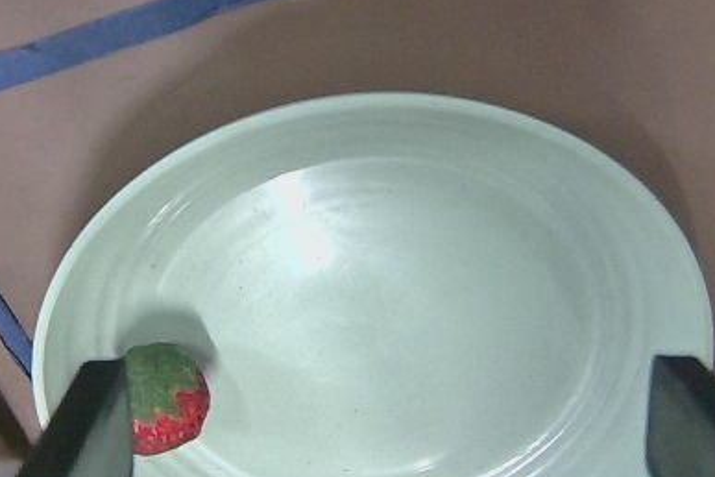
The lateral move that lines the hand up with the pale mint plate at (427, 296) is 1.7 cm right.
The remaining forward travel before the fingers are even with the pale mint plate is 9.7 cm.
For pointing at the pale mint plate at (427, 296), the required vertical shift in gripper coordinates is down.
